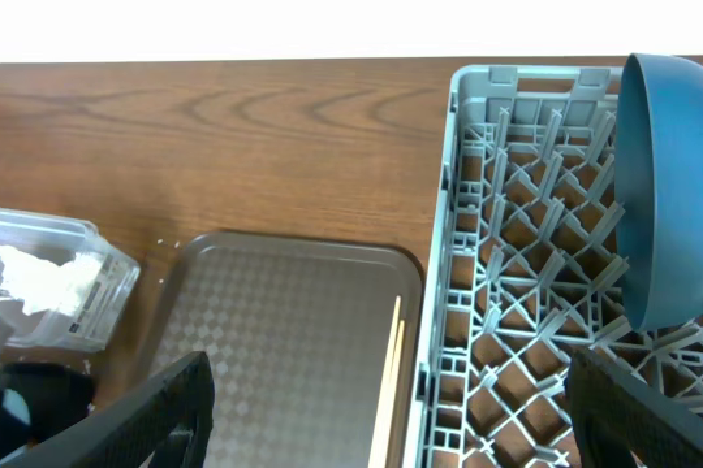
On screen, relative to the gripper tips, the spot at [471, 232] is higher.
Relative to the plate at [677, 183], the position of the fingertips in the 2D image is lower.
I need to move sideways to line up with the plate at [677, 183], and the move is 6 inches right.
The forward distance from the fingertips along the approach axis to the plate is 6 inches.
